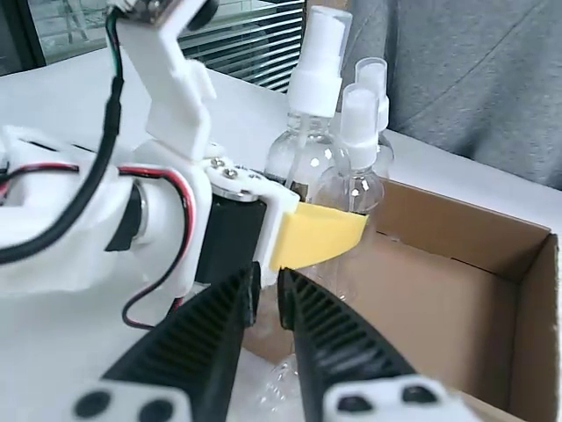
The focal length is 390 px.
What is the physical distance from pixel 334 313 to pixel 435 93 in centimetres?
38.4

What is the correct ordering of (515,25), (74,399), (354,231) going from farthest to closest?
(515,25), (354,231), (74,399)

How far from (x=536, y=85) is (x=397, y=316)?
0.257 meters

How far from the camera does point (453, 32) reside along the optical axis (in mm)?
388

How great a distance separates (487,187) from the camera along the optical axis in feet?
1.318

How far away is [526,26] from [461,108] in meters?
0.092

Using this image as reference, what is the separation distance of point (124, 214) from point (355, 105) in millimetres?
118

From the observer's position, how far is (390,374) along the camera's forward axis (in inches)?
3.30

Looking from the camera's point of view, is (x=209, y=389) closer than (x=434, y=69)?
Yes

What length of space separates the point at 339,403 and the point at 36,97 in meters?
0.561

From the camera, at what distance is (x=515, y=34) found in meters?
0.354

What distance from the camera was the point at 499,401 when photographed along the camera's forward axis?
0.232 metres

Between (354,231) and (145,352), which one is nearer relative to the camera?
(145,352)

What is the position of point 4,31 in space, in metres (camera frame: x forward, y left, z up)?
(0.556, 0.402, 0.255)

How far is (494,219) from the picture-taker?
28.0cm

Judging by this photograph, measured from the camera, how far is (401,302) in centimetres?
28.3

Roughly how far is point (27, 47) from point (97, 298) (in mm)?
503

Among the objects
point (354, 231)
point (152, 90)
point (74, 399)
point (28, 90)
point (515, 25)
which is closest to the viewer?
point (74, 399)

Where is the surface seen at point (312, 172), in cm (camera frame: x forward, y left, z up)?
(18.2, -1.1, 1.8)

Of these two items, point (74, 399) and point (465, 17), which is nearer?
point (74, 399)

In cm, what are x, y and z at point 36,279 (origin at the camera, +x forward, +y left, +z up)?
(10.1, 6.4, -1.7)

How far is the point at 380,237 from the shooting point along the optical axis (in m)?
0.331

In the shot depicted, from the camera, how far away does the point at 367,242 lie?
326 mm
